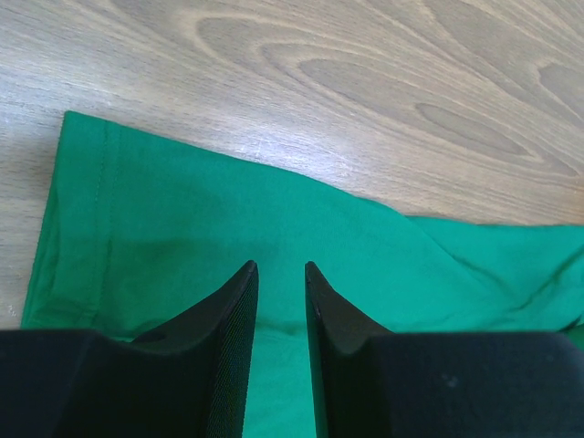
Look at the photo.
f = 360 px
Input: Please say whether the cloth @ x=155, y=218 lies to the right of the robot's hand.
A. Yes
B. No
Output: B
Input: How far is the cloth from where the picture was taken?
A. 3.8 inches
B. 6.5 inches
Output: B
